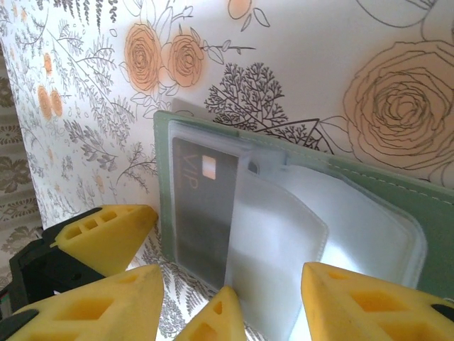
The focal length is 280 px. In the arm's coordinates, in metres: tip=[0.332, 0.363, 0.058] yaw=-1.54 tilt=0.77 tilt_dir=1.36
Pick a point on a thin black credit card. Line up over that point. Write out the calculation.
Thin black credit card: pixel (203, 170)
Going straight down, the gripper lands at: (279, 243)
Offset right in the picture: about -0.046 m
Offset up in the picture: about 0.022 m
Picture right, in the arm's axes = (cos(yaw), sin(yaw)) = (cos(-1.54), sin(-1.54)) = (0.031, -1.000)
Picture up, in the arm's axes = (-sin(yaw), cos(yaw)) = (1.000, 0.031)
Move = offset right * picture right + offset up * picture up = -0.046 * (0.031, -1.000) + 0.022 * (1.000, 0.031) = (0.021, 0.047) m
Goal = tip + move = (0.332, 0.363) + (0.021, 0.047) = (0.353, 0.410) m
Distance to move = sqrt(0.021^2 + 0.047^2) = 0.051 m
Lined up already (within 0.02 m)? 0.051 >= 0.02, so no
